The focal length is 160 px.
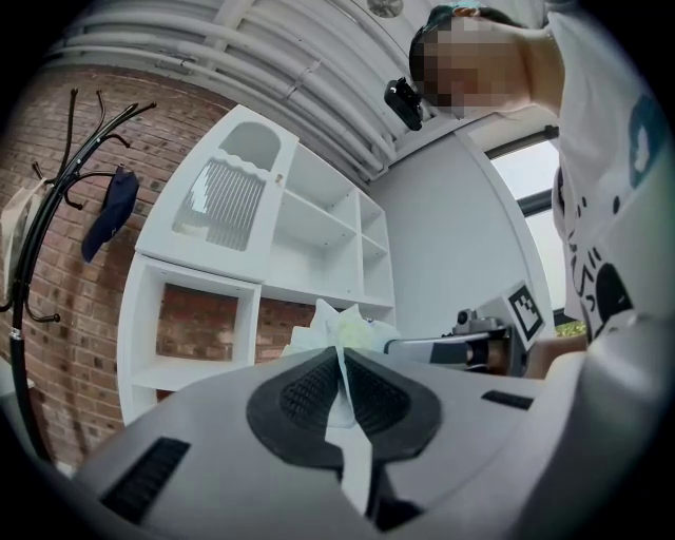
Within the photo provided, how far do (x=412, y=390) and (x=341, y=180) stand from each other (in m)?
0.92

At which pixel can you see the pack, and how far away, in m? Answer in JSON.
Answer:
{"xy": [339, 329], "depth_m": 0.128}

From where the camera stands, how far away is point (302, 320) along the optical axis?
0.77m

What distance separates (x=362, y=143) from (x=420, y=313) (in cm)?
140.8

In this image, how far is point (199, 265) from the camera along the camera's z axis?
0.27 metres

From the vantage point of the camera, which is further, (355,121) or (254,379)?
(355,121)

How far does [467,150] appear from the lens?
0.92m

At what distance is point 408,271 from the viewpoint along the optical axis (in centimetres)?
113.7

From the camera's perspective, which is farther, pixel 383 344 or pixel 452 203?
pixel 452 203

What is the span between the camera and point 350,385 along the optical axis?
3.90 inches

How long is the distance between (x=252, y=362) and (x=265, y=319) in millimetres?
346

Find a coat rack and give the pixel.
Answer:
(63, 190)

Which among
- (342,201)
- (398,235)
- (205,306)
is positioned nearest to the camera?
(205,306)

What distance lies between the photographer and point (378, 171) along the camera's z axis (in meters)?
1.37

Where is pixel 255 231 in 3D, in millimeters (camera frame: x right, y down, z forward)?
(-212, -100, 380)

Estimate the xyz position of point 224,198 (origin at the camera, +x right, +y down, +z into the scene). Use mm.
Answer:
(-292, -184, 340)

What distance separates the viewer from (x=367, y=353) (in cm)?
9.9

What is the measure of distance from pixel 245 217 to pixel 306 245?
449mm

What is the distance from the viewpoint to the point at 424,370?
6.5 cm
